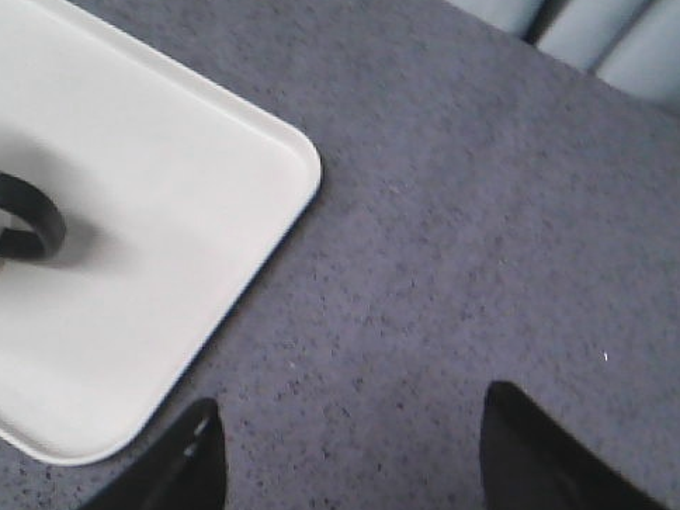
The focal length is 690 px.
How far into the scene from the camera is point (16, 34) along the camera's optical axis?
414 mm

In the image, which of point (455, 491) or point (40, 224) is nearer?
point (40, 224)

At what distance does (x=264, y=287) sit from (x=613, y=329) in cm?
19.2

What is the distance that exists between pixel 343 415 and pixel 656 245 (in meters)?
0.215

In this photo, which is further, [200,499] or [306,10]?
[306,10]

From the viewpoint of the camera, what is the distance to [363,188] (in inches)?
15.72

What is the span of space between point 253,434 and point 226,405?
19 millimetres

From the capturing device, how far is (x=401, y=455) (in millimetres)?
335

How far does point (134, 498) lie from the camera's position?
0.082 metres

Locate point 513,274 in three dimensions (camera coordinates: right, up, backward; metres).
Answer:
(0.097, -0.011, -0.387)

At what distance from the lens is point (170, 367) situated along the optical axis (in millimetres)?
336

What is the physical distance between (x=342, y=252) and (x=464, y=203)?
81mm

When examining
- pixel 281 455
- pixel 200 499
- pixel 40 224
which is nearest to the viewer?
pixel 200 499

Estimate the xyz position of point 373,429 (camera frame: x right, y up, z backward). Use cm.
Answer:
(1.6, -8.5, -33.9)

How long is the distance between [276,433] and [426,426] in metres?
0.074

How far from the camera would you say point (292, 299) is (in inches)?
14.30

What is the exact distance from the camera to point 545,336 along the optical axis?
373 mm

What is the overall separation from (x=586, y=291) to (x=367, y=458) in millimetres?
158

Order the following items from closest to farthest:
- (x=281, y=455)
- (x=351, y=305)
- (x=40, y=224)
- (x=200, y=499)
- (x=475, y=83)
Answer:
(x=200, y=499) → (x=40, y=224) → (x=281, y=455) → (x=351, y=305) → (x=475, y=83)

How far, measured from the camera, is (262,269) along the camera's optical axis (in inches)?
14.54

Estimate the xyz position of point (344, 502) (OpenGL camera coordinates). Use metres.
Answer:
(0.002, -0.115, -0.323)

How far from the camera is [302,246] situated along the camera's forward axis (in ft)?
1.240

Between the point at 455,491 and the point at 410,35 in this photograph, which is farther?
the point at 410,35
